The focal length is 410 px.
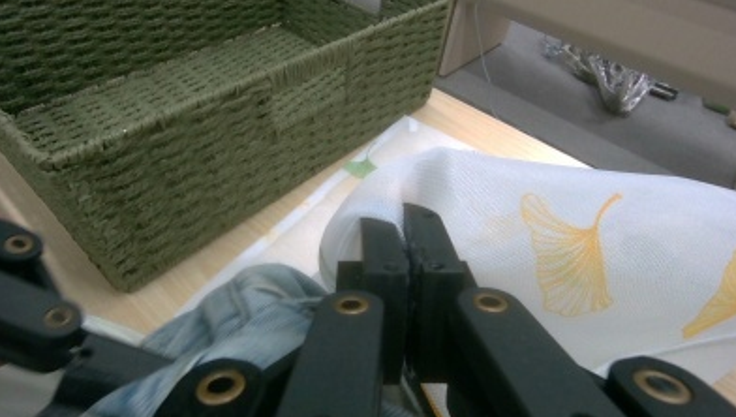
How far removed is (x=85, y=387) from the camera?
0.327ft

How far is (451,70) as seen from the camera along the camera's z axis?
1.782 metres

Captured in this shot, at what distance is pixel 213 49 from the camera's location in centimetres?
51.8

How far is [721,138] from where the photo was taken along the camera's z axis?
169.2cm

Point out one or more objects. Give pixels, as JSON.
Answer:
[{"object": "leaf-print white cloth", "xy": [564, 230]}]

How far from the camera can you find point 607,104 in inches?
68.30

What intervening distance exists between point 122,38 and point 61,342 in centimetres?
44.8

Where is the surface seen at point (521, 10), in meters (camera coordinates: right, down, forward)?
(0.529, -0.685, 1.419)

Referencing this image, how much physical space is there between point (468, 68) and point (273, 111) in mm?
1723

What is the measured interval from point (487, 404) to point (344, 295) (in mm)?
29

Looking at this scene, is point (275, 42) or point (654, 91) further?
point (654, 91)

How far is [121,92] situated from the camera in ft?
1.450

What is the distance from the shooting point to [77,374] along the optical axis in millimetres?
100

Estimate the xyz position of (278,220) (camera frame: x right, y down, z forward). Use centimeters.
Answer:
(-7.6, 1.1, 34.6)

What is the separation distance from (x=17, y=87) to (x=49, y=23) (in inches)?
2.76

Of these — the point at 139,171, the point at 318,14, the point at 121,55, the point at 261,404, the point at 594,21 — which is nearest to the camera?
the point at 261,404

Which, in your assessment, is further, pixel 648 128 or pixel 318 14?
pixel 648 128

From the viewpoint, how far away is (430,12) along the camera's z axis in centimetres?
39.4
